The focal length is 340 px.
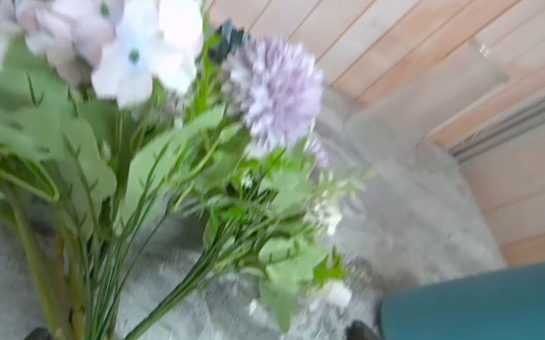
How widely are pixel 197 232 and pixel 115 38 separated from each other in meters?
0.227

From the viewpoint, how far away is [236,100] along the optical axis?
195mm

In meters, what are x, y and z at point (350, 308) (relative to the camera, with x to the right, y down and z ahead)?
(0.081, 0.144, 0.419)

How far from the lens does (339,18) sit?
1.926ft

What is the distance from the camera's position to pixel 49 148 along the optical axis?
142 millimetres

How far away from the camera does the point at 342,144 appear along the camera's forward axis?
0.579 m

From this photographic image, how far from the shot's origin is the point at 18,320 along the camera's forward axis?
7.75 inches

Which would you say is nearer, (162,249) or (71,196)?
(71,196)

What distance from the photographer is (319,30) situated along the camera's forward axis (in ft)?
1.962

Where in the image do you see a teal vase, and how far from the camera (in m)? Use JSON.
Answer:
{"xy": [538, 324], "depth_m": 0.342}

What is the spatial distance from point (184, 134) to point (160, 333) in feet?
0.568

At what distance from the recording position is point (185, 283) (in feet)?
0.781

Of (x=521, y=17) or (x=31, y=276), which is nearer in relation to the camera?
(x=31, y=276)

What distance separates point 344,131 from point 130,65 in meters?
0.507

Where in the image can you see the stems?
(84, 308)

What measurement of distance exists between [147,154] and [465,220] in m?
0.731

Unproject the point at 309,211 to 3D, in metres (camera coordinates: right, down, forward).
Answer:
(0.027, 0.032, 0.300)

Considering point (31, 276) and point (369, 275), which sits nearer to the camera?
point (31, 276)

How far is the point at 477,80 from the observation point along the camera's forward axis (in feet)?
1.630
